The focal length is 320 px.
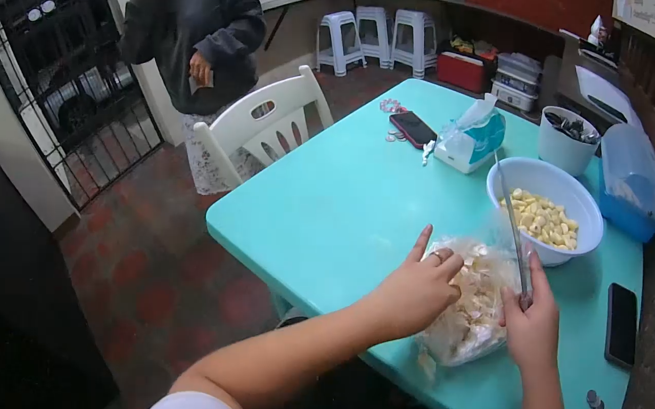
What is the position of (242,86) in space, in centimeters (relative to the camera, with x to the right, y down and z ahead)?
(-27.5, -40.4, 98.1)

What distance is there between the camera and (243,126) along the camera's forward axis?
32.45 inches

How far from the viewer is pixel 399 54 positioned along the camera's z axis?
2848mm

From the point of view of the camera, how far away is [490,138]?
677 mm

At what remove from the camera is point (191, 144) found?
1146mm

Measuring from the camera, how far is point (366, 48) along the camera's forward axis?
2.909 metres

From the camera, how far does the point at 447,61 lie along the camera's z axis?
2.390 meters

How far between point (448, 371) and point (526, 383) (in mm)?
131

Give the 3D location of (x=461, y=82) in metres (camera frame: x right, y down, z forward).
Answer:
(1.176, -1.110, 2.460)

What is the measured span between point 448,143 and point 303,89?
47.8cm

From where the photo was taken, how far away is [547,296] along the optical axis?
276mm

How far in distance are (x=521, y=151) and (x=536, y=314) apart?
59.2 cm

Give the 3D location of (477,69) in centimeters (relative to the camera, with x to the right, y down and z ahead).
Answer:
(124.7, -116.5, 224.0)

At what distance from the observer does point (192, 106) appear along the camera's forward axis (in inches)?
39.47

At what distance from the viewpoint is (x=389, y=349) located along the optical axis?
1.272 ft
